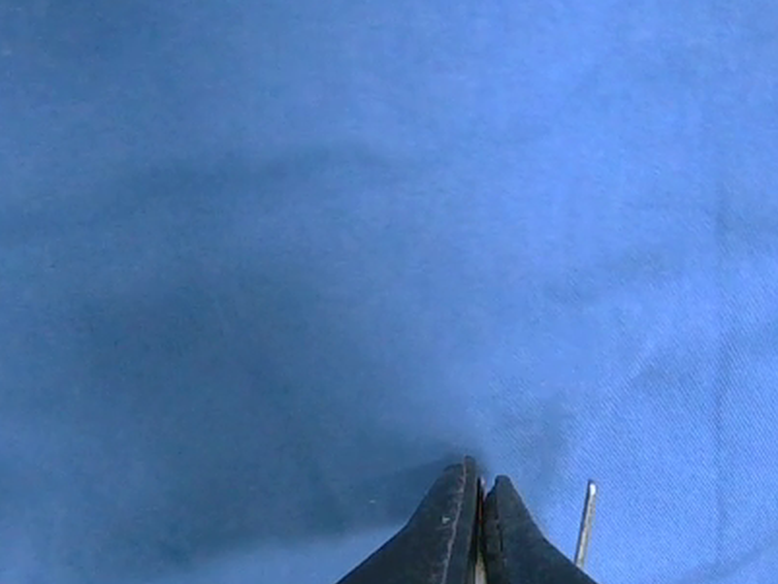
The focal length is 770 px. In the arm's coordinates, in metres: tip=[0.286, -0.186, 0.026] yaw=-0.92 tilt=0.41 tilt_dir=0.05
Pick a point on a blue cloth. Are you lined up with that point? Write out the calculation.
Blue cloth: pixel (716, 216)
Where the gripper would land: (474, 470)
Offset right in the picture: about 0.045 m
Offset up in the picture: about 0.049 m
Picture right, in the arm's axes = (cos(yaw), sin(yaw)) = (cos(-0.92), sin(-0.92)) = (0.606, -0.796)
Picture up, in the arm's axes = (-sin(yaw), cos(yaw)) = (0.796, 0.606)
Move = offset right * picture right + offset up * picture up = 0.045 * (0.606, -0.796) + 0.049 * (0.796, 0.606) = (0.066, -0.006) m
New position = tip + move = (0.286, -0.186) + (0.066, -0.006) = (0.352, -0.192) m
Length of the move = sqrt(0.066^2 + (-0.006)^2) = 0.066 m
Lined up (within 0.02 m)? 0.066 >= 0.02, so no
